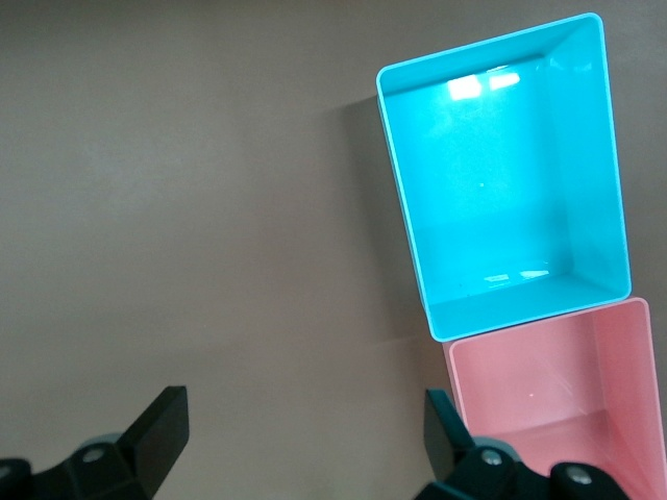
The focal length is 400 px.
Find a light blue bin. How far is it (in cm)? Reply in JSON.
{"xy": [498, 124], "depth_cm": 52.9}
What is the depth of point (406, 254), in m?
0.561
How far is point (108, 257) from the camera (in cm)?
56.4
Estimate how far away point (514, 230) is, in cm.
55.4
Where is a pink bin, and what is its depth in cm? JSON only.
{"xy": [561, 388], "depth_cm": 59.2}
